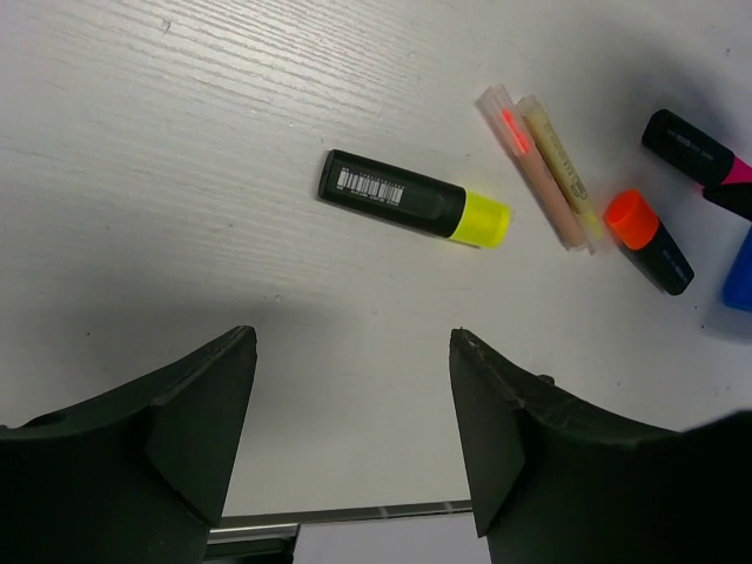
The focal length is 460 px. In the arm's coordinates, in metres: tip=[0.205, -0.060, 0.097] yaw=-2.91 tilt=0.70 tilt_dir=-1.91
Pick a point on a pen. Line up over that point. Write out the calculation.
Pen: pixel (497, 106)
Where the gripper would land: (282, 270)
Error right in the picture ≈ 0.113 m
Error up in the picture ≈ 0.078 m
Picture right, in the arm's axes = (cos(yaw), sin(yaw)) = (cos(-2.91), sin(-2.91)) = (-0.973, -0.230)
Picture up, in the arm's axes = (-sin(yaw), cos(yaw)) = (0.230, -0.973)
Move = error right × picture right + error up × picture up = 0.113 × (-0.973, -0.230) + 0.078 × (0.230, -0.973) = (-0.092, -0.102) m
Goal = tip + move = (0.205, -0.060) + (-0.092, -0.102) = (0.113, -0.162) m
Distance to move = √((-0.092)² + (-0.102)²) = 0.137 m
Lined up already (within 0.02 m)? 0.137 ≥ 0.02, so no
